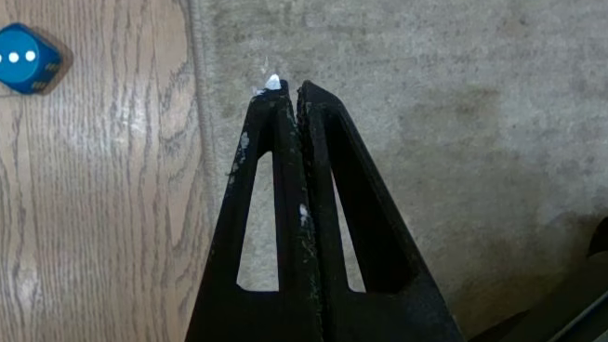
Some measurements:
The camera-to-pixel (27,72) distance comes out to 490 mm.
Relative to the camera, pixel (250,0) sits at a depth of 548 mm.
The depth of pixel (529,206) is 586 mm.
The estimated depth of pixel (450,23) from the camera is 567 mm.
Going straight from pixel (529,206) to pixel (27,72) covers 466 mm.
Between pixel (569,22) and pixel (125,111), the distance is 420 mm.
